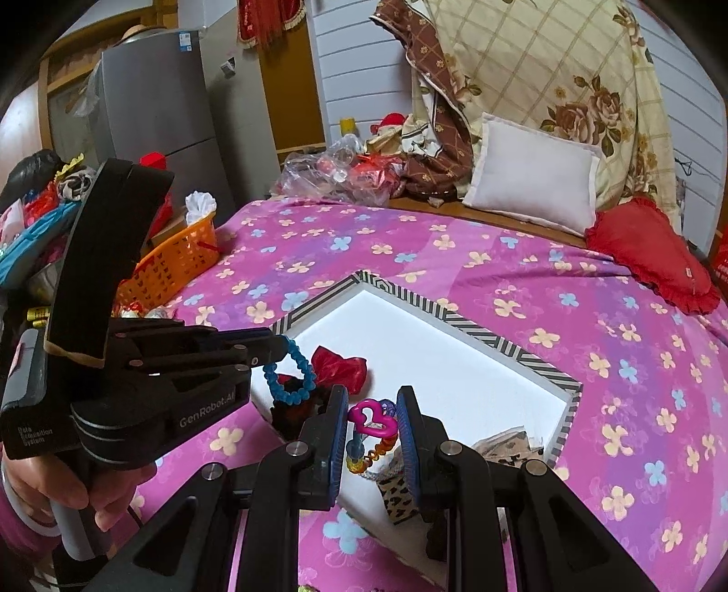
Pixel column 551, row 229 sits 62 cm from the camera.
The distance from the camera to pixel column 164, row 461 is 24 cm.
The estimated depth of pixel column 514, row 268 from the camera is 39 cm.
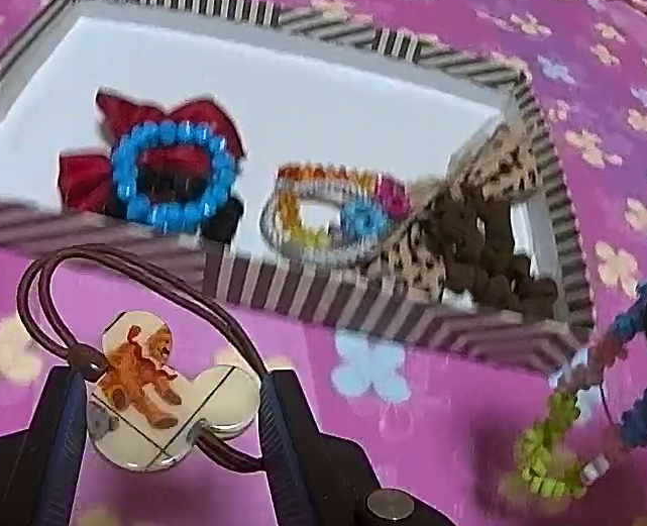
Pixel column 80, row 299 sits 26 cm from the camera.
The distance from the camera to pixel column 520, row 462 is 26 cm.
The estimated depth of pixel column 324, row 60 from the camera is 42 cm.
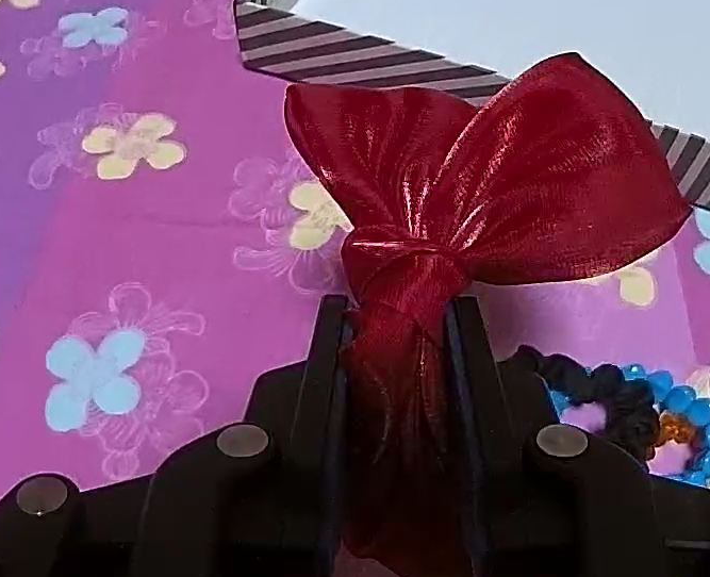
Pixel column 223, row 18 sits 30 cm from the camera.
The distance from the camera to pixel column 307, row 111 is 13 cm.
The estimated depth of the red bow at pixel column 490, row 181 from the camera is 12 cm.
